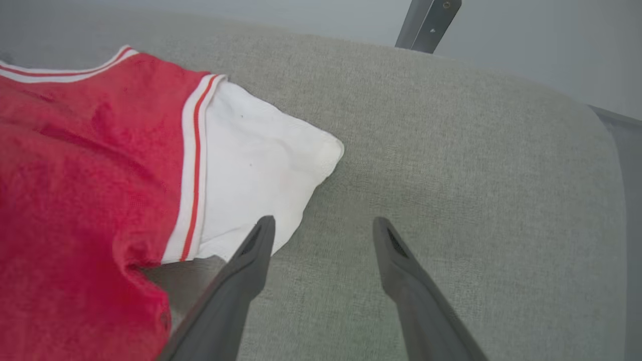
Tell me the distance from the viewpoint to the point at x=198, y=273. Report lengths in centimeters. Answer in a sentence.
The point at x=198, y=273 is at a depth of 18.4 centimeters.
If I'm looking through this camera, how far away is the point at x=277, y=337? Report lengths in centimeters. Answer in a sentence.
The range from the camera to the point at x=277, y=337 is 17.7 centimeters.
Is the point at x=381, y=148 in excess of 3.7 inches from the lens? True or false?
true
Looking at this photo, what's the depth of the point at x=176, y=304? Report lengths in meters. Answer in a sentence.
In camera coordinates, the point at x=176, y=304 has a depth of 0.179 meters.
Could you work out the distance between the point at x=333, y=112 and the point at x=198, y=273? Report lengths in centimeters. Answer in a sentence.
As the crow flies, the point at x=333, y=112 to the point at x=198, y=273 is 17.5 centimeters.
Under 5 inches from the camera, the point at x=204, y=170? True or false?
false
